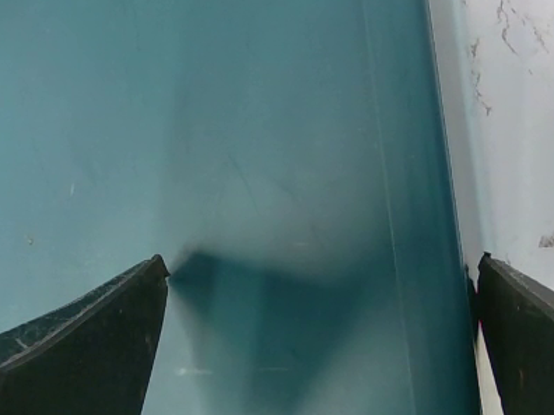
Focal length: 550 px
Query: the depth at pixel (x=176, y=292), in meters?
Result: 0.159 m.
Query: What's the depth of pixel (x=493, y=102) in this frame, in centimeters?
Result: 27.1 cm.
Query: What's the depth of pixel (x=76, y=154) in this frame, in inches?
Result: 7.0 in.
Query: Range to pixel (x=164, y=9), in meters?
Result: 0.164 m.
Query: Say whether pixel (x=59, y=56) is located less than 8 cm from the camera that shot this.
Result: No.
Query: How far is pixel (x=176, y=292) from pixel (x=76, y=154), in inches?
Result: 2.2 in.
